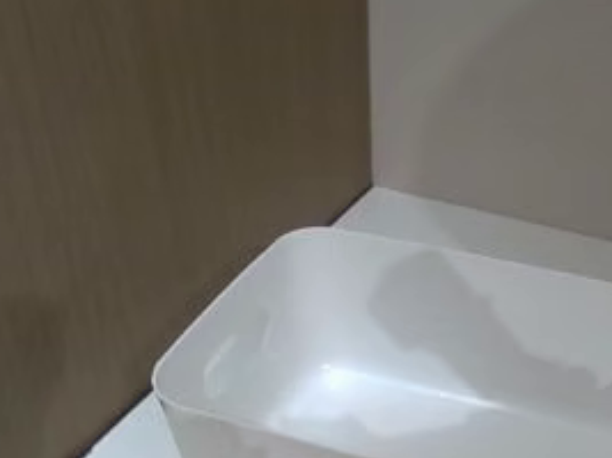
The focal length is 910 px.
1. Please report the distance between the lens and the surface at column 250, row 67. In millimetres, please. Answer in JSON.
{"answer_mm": 695}
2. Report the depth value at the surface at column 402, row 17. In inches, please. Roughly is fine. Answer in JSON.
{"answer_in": 32}
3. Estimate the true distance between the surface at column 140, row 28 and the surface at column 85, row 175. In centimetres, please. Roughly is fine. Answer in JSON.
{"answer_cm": 10}
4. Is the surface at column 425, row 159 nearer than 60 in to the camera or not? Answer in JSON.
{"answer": true}
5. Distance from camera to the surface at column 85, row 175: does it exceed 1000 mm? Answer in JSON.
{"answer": false}
